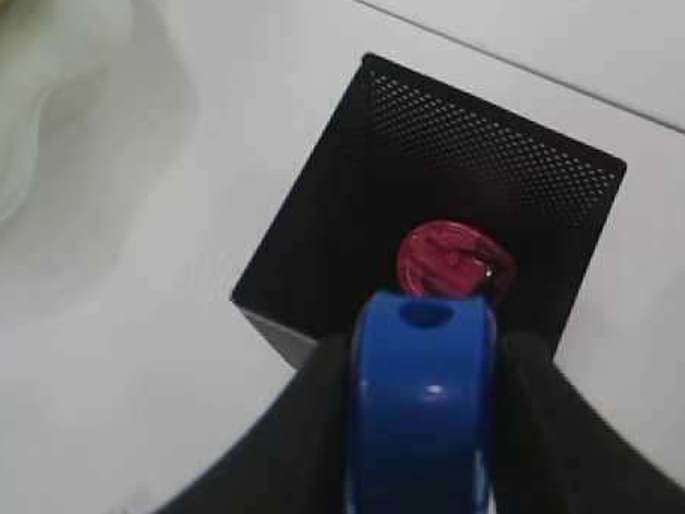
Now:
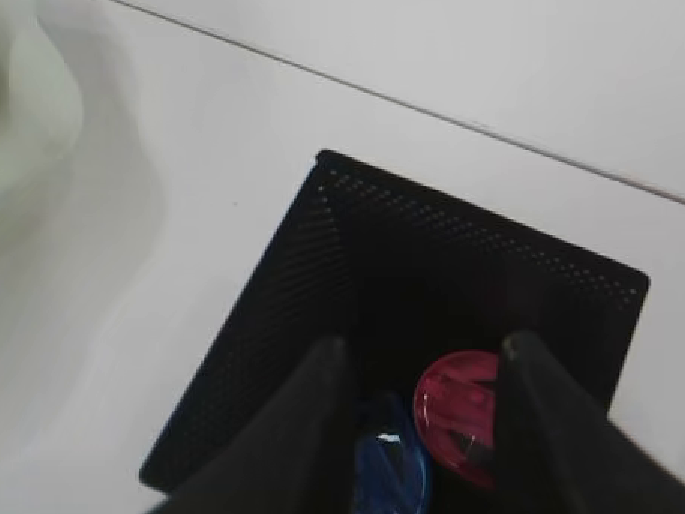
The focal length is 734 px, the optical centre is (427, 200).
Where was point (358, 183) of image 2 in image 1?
[393, 83]
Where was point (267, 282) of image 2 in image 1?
[321, 158]
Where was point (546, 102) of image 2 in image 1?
[540, 26]
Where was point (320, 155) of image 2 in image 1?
[364, 57]
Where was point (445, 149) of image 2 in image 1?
[449, 65]
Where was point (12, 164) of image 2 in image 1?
[57, 60]
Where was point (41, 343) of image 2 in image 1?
[90, 221]
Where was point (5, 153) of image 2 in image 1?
[49, 50]
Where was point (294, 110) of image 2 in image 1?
[312, 23]
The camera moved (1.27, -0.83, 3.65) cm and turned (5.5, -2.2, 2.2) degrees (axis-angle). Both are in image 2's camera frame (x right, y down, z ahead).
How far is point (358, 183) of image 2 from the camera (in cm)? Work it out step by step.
Same point in image 1: (393, 83)
Lens distortion: small
Without the rotation = (393, 83) rotated by (-5.5, 2.2, -2.2) degrees = (418, 155)
Shift in x = 418 - 358 = 60 px
Pixels from centre = 418 - 427 = -9 px
Depth = (focal length * move right - pixels from centre * move ahead) / shift = (734 * 1.27 - (-9) * 3.65) / 60 = (932.18 - (-32.85)) / 60 = 965.03 / 60 = 16.1 cm
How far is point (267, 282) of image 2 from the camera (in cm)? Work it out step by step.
Same point in image 1: (321, 158)
Lens distortion: small
Without the rotation = (321, 158) rotated by (-5.5, 2.2, -2.2) degrees = (350, 232)
Shift in x = 350 - 267 = 83 px
Pixels from centre = 350 - 427 = -77 px
Depth = (focal length * move right - pixels from centre * move ahead) / shift = (734 * 1.27 - (-77) * 3.65) / 83 = (932.18 - (-281.05)) / 83 = 1213.23 / 83 = 14.6 cm
